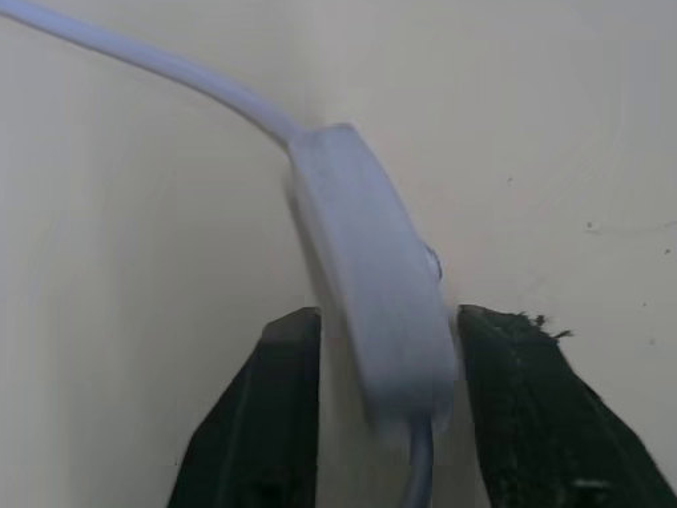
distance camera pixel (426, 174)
11.2 cm.
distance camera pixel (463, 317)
9.5 cm.
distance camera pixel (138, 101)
12.7 cm.
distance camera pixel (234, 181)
11.7 cm.
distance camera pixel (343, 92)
12.2 cm.
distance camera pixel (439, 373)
8.5 cm.
